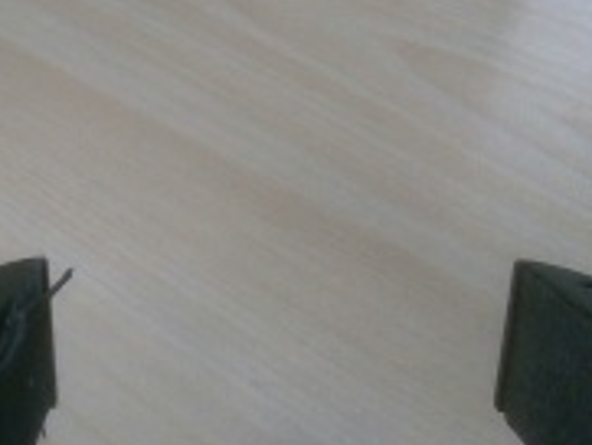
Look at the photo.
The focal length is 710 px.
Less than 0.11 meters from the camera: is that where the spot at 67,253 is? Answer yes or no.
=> No
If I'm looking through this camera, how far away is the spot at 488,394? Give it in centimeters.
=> Around 15.3 centimeters.
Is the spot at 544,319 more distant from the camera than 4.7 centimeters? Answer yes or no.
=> Yes
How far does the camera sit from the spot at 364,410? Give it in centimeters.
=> Close to 15.0 centimeters.
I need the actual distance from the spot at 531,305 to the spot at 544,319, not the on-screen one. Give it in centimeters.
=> The distance is about 0.3 centimeters.
